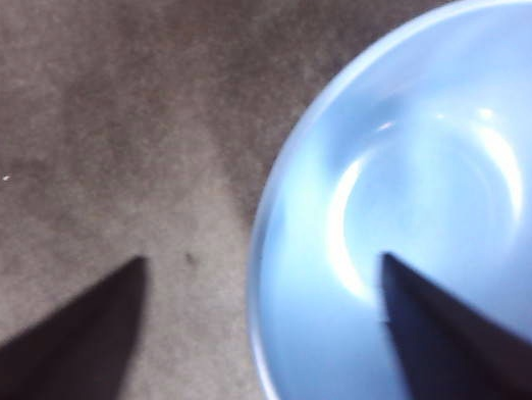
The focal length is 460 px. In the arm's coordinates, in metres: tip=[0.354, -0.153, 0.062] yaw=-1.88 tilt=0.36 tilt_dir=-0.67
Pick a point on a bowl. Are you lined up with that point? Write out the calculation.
Bowl: at (440, 195)
Going straight down, the gripper lands at: (268, 267)
Error right in the image ≈ 0.062 m
Error up in the image ≈ 0.015 m
Image right, in the arm's axes = (cos(yaw), sin(yaw)) = (cos(-1.88), sin(-1.88)) = (-0.304, -0.953)
Image up, in the arm's axes = (-sin(yaw), cos(yaw)) = (0.953, -0.304)
Move = error right × image right + error up × image up = 0.062 × (-0.304, -0.953) + 0.015 × (0.953, -0.304) = (-0.005, -0.064) m
Target = tip + move = (0.354, -0.153) + (-0.005, -0.064) = (0.349, -0.217) m
Distance to move = √((-0.005)² + (-0.064)²) = 0.064 m
Lined up (within 0.02 m)? 0.064 ≥ 0.02, so no
